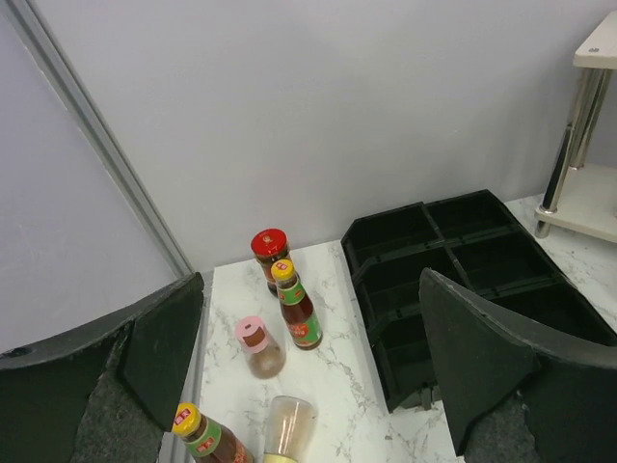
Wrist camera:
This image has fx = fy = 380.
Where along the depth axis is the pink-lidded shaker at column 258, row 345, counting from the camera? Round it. 58 cm
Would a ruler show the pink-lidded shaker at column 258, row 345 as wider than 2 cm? yes
